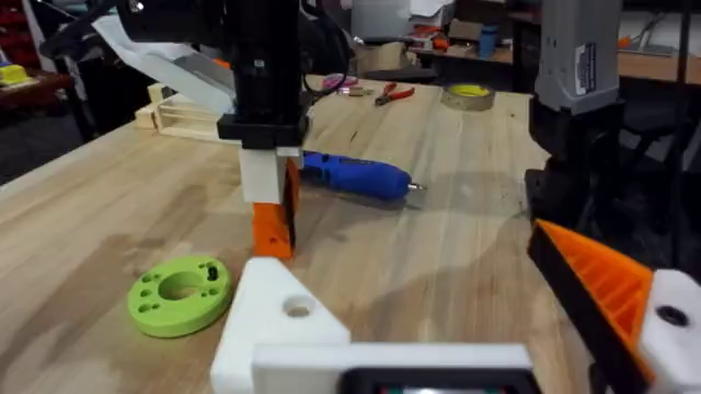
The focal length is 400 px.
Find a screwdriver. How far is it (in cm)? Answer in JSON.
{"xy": [368, 178], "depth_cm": 50.2}
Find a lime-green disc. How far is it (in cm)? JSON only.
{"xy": [179, 297], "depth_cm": 37.5}
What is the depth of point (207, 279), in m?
0.37
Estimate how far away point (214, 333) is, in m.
0.34
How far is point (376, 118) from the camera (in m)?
0.76
